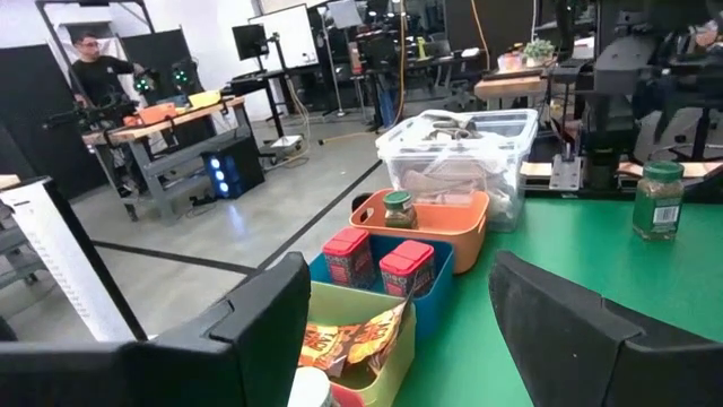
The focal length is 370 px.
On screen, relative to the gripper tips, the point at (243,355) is lower.
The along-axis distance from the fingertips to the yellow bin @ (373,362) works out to 194 mm.
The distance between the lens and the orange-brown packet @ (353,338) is 406 mm.
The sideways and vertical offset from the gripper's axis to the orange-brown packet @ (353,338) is 24 mm left and 220 mm down.
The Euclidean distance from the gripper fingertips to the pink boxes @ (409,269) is 337 mm.
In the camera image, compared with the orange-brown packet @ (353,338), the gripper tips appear higher.
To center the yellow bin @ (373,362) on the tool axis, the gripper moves 3 mm left and 215 mm down.
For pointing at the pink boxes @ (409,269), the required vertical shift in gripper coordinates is down.
